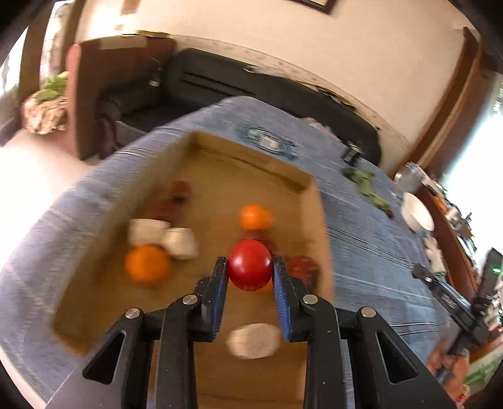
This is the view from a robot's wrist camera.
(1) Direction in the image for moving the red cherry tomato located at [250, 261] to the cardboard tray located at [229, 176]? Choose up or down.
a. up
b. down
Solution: a.
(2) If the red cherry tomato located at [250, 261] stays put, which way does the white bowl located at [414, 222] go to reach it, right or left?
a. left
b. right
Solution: a.
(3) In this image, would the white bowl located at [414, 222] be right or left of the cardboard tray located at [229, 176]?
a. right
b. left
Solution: a.
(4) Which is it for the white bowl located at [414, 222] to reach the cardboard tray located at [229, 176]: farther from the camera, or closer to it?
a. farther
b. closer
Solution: b.
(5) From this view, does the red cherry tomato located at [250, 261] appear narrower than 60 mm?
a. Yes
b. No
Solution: a.
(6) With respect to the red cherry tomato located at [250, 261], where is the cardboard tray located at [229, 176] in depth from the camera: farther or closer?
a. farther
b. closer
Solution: a.
